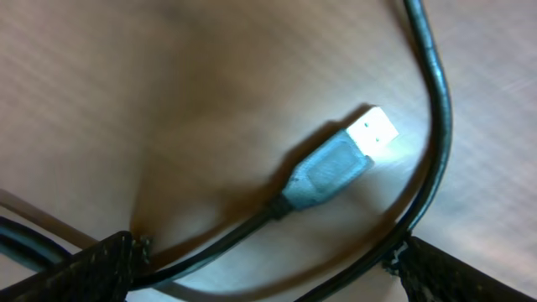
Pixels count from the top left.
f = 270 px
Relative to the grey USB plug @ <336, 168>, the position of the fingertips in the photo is lower.
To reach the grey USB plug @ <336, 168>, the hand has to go right.
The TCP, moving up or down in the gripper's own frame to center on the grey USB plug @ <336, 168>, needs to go 2.6 centimetres up.
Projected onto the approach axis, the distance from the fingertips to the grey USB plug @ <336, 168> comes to 1.1 centimetres.
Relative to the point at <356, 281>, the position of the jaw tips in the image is higher.
